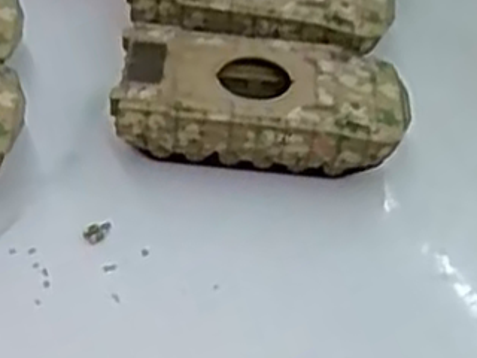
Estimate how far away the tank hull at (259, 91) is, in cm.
34.0
